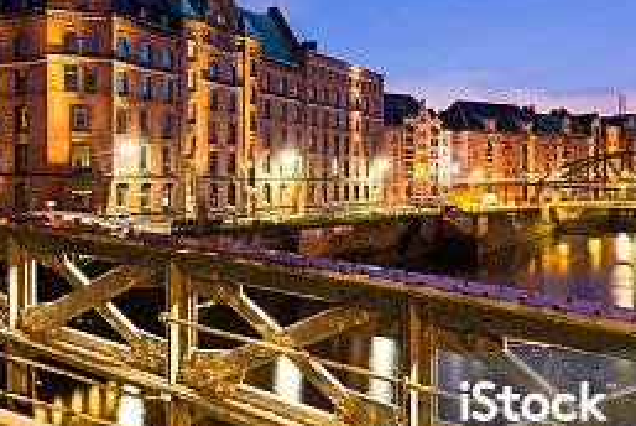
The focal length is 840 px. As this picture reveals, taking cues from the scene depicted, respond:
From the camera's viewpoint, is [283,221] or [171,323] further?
[283,221]

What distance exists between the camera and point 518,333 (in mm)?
4619

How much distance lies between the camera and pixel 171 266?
6177mm

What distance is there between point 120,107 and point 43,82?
6.38 meters

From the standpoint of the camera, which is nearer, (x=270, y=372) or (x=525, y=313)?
(x=525, y=313)

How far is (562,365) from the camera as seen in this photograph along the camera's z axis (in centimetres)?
543

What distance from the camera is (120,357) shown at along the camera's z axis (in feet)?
22.4

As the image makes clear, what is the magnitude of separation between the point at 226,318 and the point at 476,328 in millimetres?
35841

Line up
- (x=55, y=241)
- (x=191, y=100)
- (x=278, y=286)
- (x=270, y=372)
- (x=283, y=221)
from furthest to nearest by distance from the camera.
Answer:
(x=191, y=100)
(x=283, y=221)
(x=270, y=372)
(x=55, y=241)
(x=278, y=286)

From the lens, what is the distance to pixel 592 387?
463 centimetres

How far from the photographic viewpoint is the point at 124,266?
654 centimetres

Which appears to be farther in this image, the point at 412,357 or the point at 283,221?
the point at 283,221

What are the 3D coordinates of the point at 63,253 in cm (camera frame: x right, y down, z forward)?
(-225, 37, 730)

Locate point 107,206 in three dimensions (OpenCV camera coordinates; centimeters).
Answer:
(-1707, -44, 6727)

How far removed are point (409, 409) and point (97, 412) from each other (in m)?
20.1

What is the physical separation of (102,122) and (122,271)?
64741mm

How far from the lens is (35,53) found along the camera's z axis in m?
68.4

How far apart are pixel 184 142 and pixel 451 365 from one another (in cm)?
5247

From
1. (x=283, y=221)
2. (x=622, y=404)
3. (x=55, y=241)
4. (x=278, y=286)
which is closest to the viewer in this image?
(x=622, y=404)

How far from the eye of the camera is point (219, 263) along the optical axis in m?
5.97

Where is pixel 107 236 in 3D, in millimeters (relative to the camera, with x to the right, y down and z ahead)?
(-1716, 197, 6749)

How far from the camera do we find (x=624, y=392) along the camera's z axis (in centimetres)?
423

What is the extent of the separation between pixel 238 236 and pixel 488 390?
53.8 metres
